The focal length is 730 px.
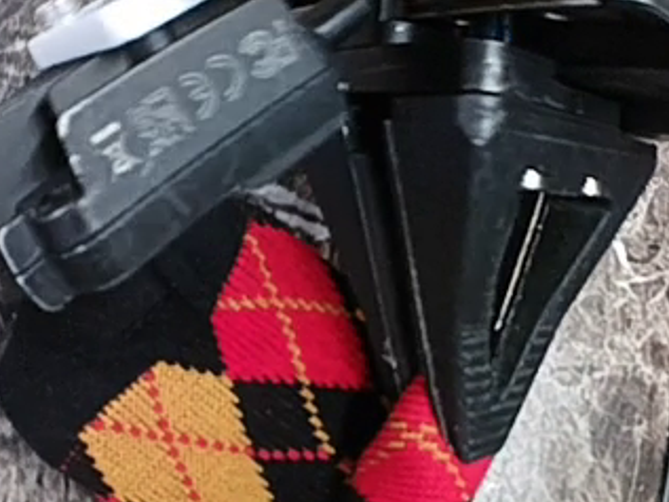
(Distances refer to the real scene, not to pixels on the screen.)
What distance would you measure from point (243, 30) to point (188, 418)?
90mm

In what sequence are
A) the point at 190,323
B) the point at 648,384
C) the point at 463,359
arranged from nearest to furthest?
the point at 463,359
the point at 190,323
the point at 648,384

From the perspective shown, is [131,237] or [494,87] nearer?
[131,237]

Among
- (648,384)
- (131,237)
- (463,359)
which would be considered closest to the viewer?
(131,237)

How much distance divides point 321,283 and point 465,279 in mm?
48

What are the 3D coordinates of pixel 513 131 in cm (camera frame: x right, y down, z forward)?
(2.9, -2.0, 11.7)

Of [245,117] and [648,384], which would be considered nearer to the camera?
[245,117]

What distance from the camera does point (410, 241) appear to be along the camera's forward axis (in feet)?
0.43

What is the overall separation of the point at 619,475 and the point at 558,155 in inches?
4.02

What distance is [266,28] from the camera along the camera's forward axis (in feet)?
0.29

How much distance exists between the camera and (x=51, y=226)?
0.08 m

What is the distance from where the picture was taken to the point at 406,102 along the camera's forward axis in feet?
0.39

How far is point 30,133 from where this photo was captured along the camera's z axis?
7.8 centimetres

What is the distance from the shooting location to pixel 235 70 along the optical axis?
88mm

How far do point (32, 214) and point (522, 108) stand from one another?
0.256 ft

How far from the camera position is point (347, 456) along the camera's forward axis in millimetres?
157

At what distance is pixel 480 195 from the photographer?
11.9 centimetres

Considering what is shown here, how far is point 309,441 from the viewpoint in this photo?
0.16 m

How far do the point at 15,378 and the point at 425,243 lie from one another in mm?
93

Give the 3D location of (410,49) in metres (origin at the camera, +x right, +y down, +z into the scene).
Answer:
(0.012, -0.033, 0.116)

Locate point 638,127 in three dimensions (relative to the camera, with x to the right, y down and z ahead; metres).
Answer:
(0.061, -0.026, 0.137)

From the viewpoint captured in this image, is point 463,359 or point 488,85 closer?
point 488,85
